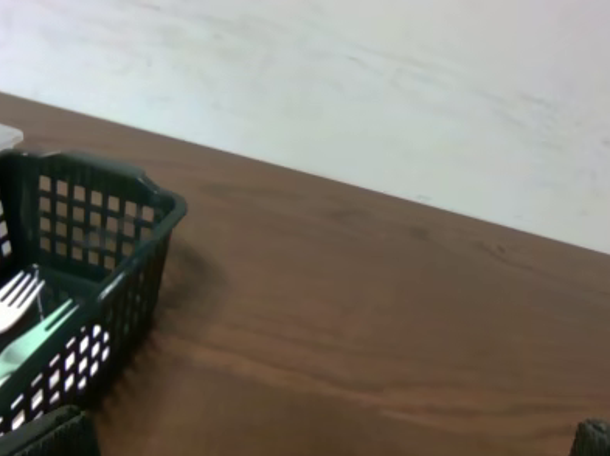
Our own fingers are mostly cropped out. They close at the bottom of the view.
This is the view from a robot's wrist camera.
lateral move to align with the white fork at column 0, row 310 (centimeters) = left by 21
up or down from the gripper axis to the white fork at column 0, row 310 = down
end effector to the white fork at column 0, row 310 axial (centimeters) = 20
